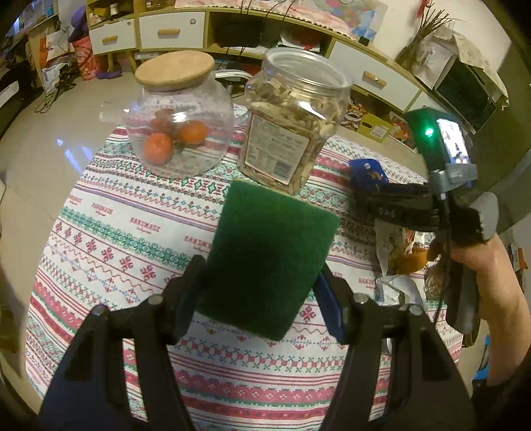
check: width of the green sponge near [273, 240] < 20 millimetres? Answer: no
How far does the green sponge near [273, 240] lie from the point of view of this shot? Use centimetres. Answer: 9.3
